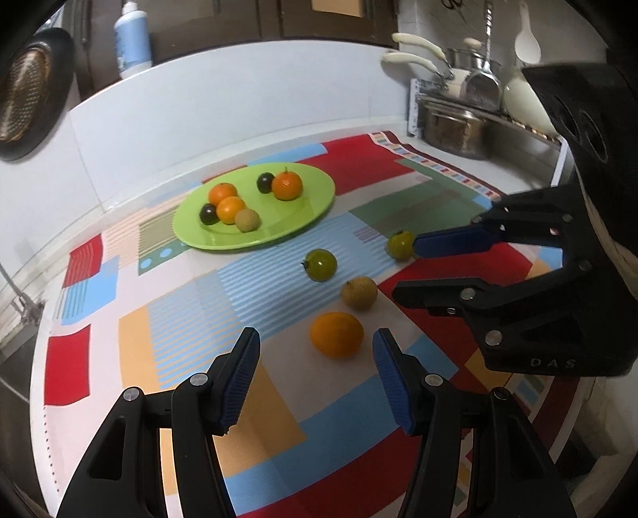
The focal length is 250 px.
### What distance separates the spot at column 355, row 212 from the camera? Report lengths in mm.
291

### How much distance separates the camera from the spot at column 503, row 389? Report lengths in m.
0.061

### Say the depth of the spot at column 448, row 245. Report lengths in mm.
137

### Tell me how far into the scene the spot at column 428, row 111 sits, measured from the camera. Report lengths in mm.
446

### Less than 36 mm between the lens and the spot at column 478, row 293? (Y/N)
N

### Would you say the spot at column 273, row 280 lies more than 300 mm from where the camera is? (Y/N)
N

